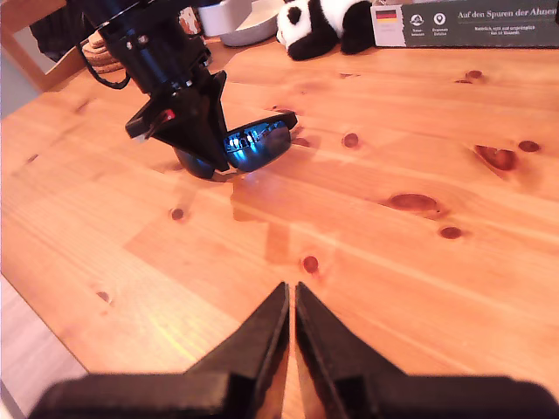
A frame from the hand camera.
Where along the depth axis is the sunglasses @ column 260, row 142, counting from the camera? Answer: ~374 mm.
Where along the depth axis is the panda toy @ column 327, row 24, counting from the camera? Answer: ~547 mm.
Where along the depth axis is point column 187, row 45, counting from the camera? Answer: ~336 mm.
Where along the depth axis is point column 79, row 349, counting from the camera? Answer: ~301 mm.
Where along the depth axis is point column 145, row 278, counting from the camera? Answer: ~335 mm.
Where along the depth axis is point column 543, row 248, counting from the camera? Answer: ~253 mm.
